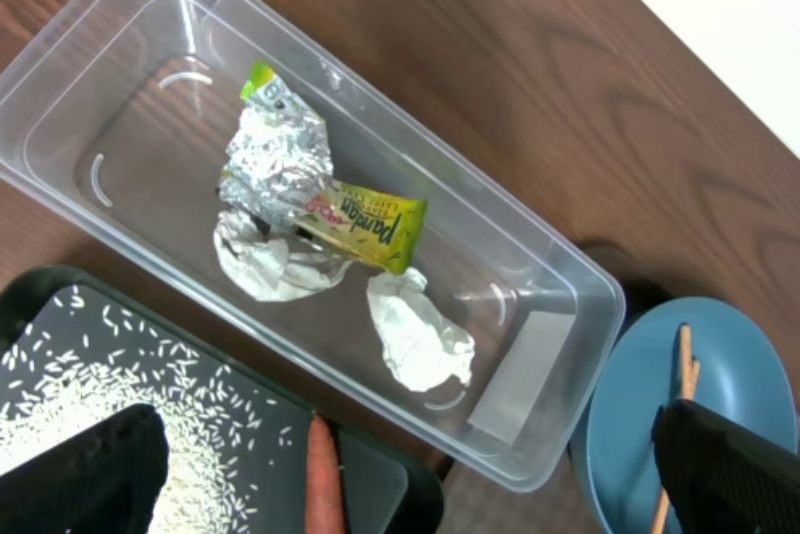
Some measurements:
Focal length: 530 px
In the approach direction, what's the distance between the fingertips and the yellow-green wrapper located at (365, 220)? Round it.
23cm.
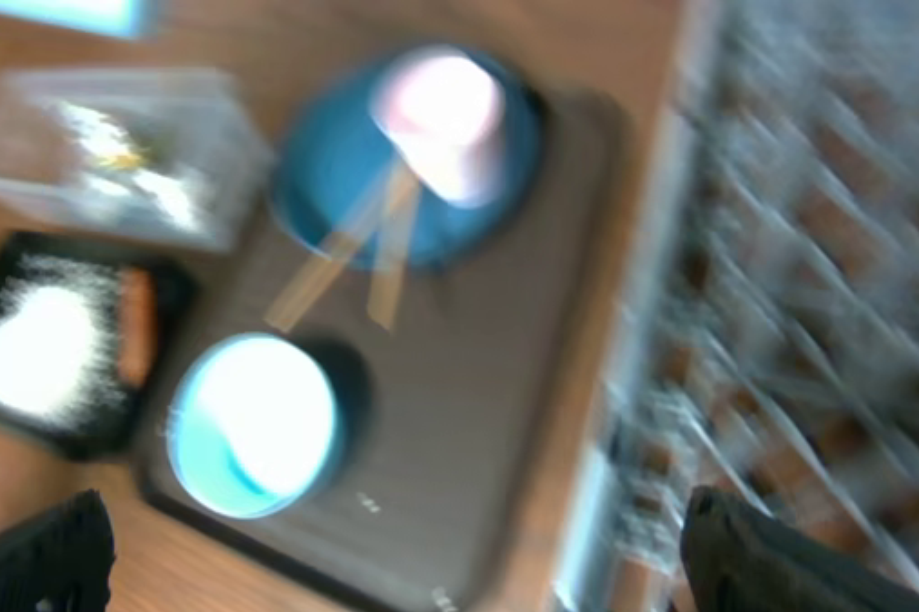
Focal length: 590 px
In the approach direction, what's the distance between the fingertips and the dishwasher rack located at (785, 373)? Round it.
21cm.
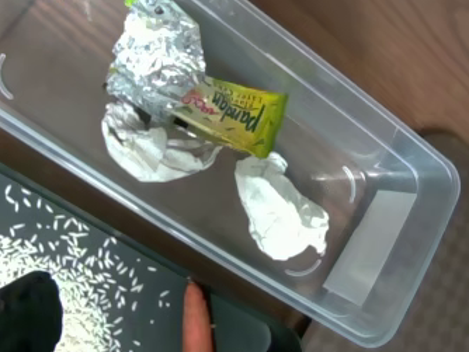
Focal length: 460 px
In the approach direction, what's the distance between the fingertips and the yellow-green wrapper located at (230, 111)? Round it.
22cm.
